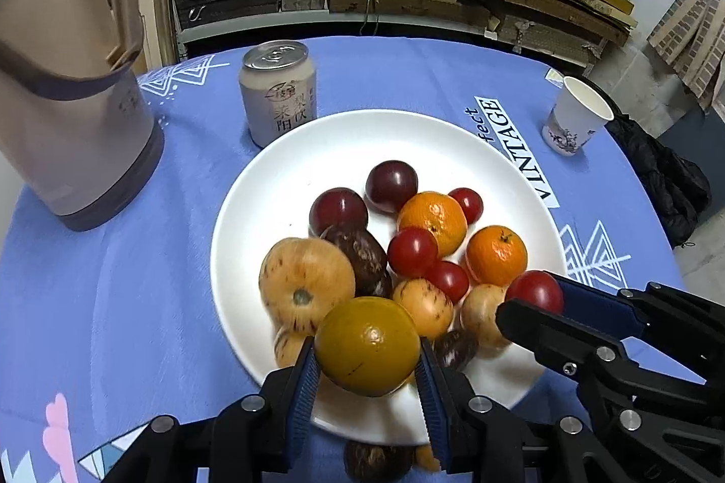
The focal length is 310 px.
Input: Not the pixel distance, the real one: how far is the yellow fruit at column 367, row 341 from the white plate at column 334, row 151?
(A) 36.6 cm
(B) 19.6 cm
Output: (B) 19.6 cm
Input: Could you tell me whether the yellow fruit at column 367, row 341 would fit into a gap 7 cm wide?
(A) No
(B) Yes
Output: (B) Yes
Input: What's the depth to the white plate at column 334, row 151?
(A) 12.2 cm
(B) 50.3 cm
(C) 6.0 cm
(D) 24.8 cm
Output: (D) 24.8 cm
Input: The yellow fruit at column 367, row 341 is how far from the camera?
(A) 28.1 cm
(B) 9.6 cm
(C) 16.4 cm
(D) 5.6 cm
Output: (B) 9.6 cm
